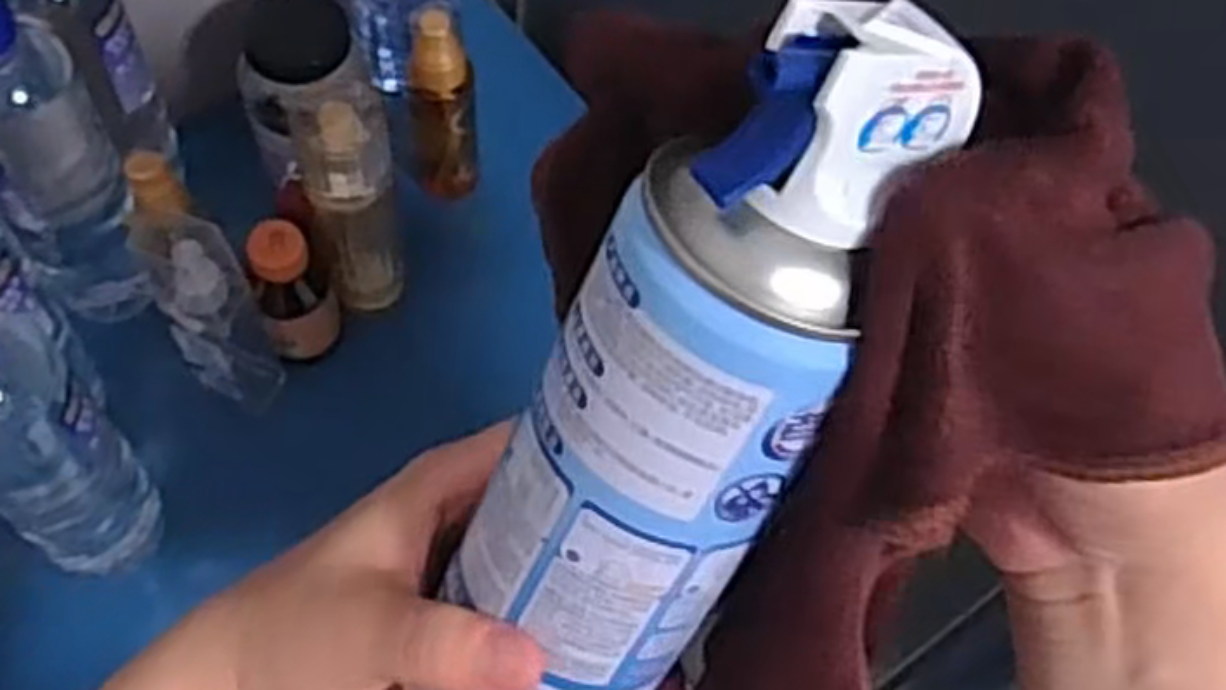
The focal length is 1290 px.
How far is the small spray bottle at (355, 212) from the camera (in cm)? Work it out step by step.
Edge pixels: (332, 87), (366, 314)
Actual size ≈ 11.8 cm
Size in the image = √((366 - 332)² + (314 - 87)²) = 230 px
Depth = focal length · actual size / size in the image = 1290 · 11.8 / 230 = 66.2 cm
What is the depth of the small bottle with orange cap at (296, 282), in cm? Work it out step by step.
Edge pixels: (256, 223), (322, 359)
Actual size ≈ 8.0 cm
Size in the image = √((322 - 256)² + (359 - 223)²) = 151 px
Depth = focal length · actual size / size in the image = 1290 · 8.0 / 151 = 68.3 cm
